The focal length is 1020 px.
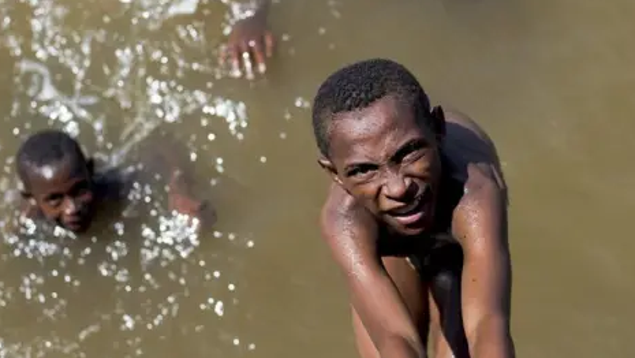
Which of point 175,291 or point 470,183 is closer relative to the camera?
point 470,183

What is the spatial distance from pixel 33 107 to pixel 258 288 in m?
1.37

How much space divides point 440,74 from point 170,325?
1654 mm

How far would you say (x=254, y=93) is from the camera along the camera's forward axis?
4679 mm

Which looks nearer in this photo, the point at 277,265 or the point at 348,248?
the point at 348,248

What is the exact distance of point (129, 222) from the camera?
4534 millimetres

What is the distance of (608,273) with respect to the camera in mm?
4346

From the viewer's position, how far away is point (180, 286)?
4435 millimetres

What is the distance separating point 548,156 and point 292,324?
135 centimetres

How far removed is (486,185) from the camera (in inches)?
104

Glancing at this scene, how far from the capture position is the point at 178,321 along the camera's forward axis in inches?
173

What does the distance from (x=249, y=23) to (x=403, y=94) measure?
2615mm

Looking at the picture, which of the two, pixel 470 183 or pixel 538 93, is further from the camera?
pixel 538 93

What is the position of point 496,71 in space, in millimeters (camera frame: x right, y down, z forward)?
(817, -490, 4654)

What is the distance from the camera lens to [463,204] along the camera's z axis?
2.60m

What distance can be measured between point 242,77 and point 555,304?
5.63 feet

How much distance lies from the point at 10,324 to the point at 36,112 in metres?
0.98

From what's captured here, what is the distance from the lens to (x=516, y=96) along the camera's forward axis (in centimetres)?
462

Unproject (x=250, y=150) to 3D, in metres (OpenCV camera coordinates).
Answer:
(-0.30, -0.13, 4.63)

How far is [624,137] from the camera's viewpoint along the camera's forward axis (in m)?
4.52

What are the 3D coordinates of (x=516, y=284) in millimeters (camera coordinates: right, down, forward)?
(845, 448, 4344)
